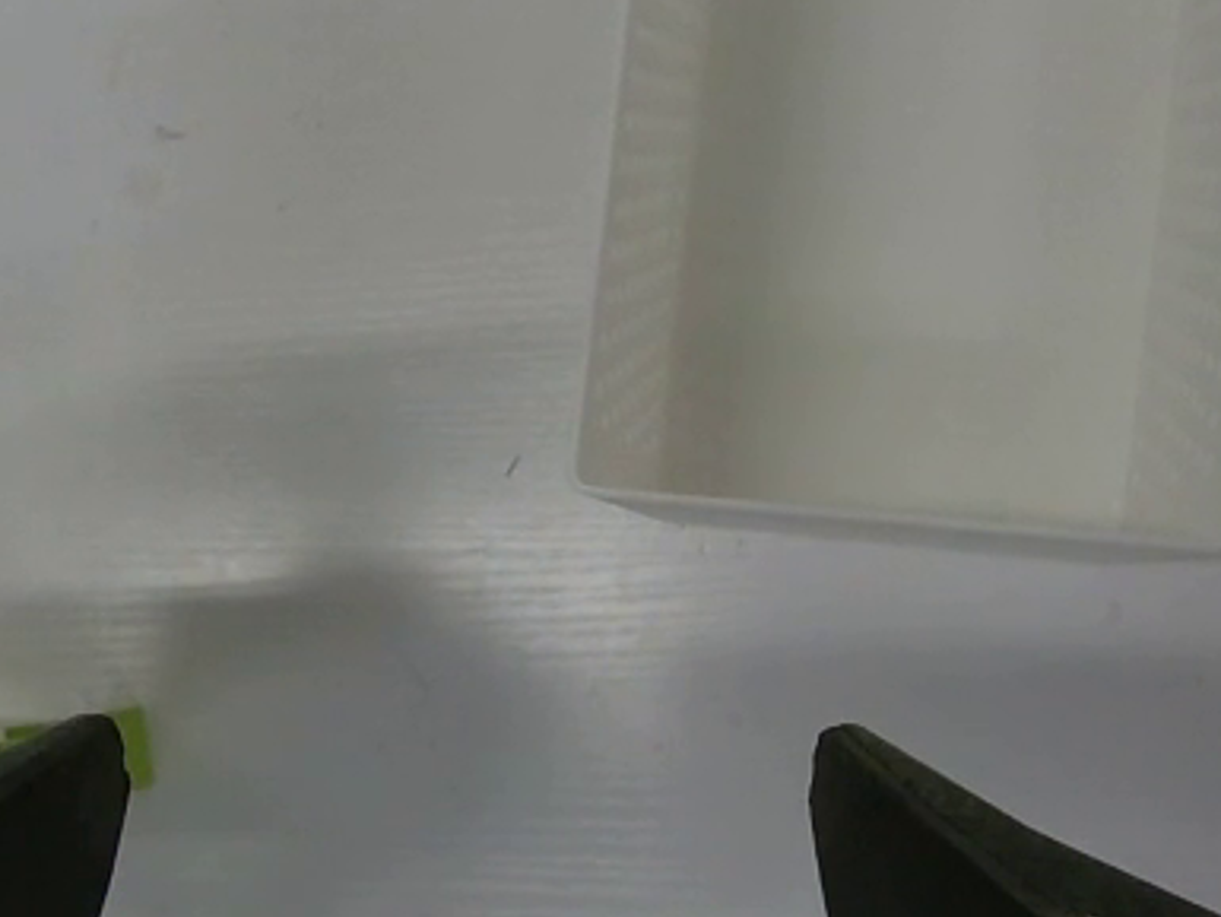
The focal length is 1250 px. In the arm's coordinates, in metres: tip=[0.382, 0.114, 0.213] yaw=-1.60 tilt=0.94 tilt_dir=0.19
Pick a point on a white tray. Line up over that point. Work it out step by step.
White tray: at (959, 115)
Spot straight below the gripper: (709, 688)
Gap right in the image ≈ 0.066 m
Gap up in the image ≈ 0.146 m
Image right, in the arm's axes = (cos(yaw), sin(yaw)) = (cos(-1.60), sin(-1.60)) = (-0.029, -1.000)
Image up, in the arm's axes = (-sin(yaw), cos(yaw)) = (1.000, -0.029)
Move = gap right × image right + gap up × image up = 0.066 × (-0.029, -1.000) + 0.146 × (1.000, -0.029) = (0.144, -0.070) m
New position = tip + move = (0.382, 0.114) + (0.144, -0.070) = (0.526, 0.044) m
Distance to move = √(0.144² + (-0.070)²) = 0.160 m
Lined up already (within 0.02 m)? 0.160 ≥ 0.02, so no
